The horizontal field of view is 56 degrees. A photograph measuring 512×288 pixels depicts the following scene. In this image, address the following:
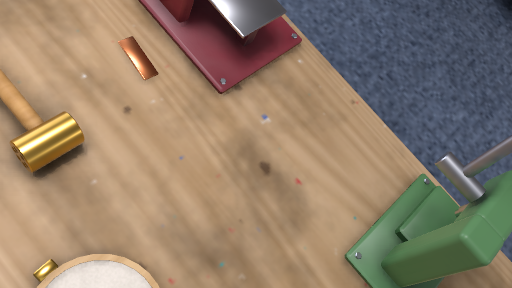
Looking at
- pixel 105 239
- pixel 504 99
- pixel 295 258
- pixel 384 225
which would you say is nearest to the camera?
pixel 105 239

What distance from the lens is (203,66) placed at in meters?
0.69

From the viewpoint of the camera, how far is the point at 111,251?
0.56m

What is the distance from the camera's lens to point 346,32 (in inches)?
79.51

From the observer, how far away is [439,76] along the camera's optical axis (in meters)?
2.09

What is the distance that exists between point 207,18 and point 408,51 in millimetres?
1563

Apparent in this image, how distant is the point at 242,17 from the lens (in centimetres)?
66.6

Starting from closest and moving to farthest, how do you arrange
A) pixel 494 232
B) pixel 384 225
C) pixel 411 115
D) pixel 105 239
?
pixel 494 232, pixel 105 239, pixel 384 225, pixel 411 115

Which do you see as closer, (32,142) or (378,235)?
(32,142)

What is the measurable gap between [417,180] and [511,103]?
171.0cm

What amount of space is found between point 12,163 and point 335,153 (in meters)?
0.43

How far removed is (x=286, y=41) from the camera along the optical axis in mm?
758

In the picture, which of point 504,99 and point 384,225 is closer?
point 384,225

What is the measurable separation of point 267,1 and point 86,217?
384 millimetres

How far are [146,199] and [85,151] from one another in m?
0.10

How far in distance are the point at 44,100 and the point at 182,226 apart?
236 millimetres

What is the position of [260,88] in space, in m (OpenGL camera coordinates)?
(0.007, 0.083, -0.720)

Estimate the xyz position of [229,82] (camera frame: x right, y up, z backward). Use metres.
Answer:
(-0.038, 0.088, -0.693)

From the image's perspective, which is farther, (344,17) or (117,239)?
(344,17)

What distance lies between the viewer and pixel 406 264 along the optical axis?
59.9cm

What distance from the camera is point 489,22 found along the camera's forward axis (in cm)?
235.2

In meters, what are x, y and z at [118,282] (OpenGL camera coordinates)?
(-0.155, -0.156, -0.542)

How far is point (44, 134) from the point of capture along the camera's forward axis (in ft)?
1.79
